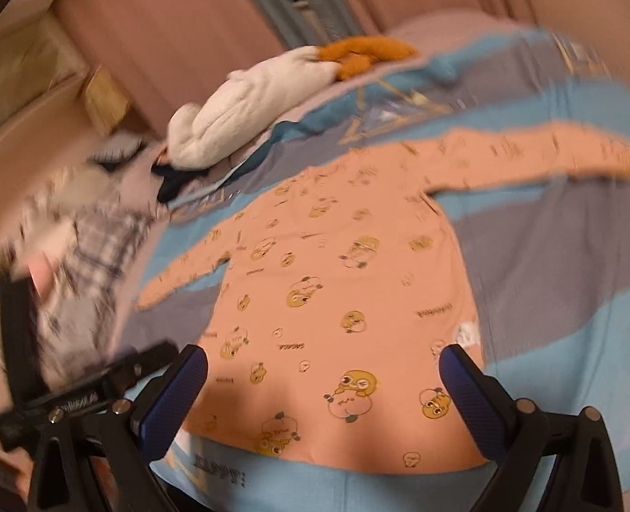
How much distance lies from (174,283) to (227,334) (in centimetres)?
27.8

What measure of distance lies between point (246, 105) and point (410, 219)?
1.921ft

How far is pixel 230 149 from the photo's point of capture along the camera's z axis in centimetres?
76.9

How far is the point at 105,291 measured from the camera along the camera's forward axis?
687 mm

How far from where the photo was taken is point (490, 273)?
0.223m

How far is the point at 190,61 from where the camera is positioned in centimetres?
114.6

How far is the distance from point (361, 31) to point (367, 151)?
104.2 cm

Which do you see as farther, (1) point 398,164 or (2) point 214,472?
(1) point 398,164

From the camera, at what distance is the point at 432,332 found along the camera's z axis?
219 mm

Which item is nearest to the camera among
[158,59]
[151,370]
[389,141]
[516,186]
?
[151,370]

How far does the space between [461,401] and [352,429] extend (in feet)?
0.475

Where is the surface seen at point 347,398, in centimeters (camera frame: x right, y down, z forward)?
(2.8, 12.3, 21.8)

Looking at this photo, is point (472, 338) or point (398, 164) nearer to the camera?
point (472, 338)

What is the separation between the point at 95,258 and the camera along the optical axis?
786 mm

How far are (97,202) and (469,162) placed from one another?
128.2cm

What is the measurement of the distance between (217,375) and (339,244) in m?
0.226

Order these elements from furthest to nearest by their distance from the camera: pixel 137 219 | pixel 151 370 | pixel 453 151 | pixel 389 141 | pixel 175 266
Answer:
pixel 137 219
pixel 175 266
pixel 389 141
pixel 453 151
pixel 151 370

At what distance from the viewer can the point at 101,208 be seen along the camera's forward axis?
0.896m

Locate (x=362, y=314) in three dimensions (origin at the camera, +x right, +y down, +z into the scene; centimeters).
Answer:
(4.7, 5.8, 26.7)

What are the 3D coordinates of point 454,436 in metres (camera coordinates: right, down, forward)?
(0.103, 0.134, 0.155)

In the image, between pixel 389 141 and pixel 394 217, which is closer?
pixel 394 217

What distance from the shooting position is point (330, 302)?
297 mm

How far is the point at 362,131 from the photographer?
0.518m
